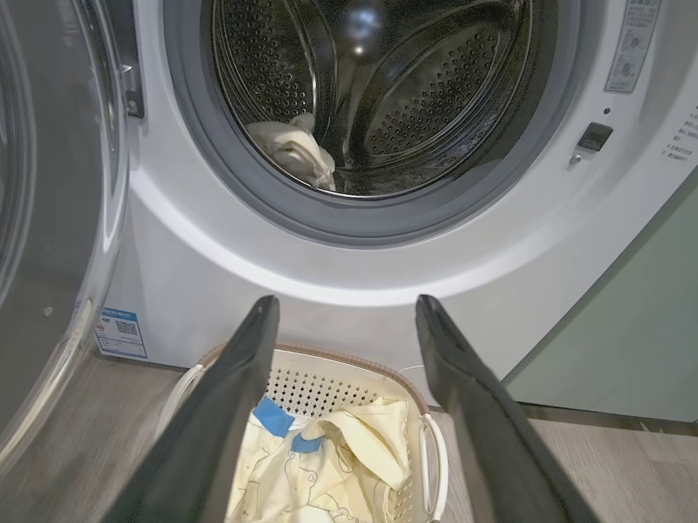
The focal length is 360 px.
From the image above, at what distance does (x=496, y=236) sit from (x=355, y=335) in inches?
8.34

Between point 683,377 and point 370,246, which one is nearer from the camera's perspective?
point 370,246

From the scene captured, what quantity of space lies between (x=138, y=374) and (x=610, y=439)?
0.844 meters

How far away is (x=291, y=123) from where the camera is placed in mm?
395

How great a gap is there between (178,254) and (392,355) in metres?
0.299

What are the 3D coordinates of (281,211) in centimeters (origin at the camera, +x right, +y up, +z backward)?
(-7.0, 5.1, -37.2)

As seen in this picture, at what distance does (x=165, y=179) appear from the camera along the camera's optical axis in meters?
0.344

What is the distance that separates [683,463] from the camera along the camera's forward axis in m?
0.659

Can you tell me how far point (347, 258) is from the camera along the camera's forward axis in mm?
405

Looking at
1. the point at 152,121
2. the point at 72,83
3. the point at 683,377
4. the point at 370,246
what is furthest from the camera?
the point at 683,377

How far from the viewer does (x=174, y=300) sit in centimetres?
43.5

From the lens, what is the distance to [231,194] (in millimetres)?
354

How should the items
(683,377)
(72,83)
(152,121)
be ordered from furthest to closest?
1. (683,377)
2. (152,121)
3. (72,83)

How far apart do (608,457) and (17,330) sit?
0.848 m

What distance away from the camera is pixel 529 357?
49.2 centimetres

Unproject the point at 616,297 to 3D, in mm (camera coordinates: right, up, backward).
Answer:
(308, -42, -405)

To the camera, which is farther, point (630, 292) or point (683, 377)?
point (683, 377)

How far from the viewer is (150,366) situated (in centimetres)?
56.8

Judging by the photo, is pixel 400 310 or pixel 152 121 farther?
pixel 400 310

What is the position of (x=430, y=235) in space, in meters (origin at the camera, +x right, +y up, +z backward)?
(0.087, 0.027, -0.379)

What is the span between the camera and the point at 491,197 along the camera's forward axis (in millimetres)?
345

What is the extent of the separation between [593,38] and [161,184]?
38.6cm

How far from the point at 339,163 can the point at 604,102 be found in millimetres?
258
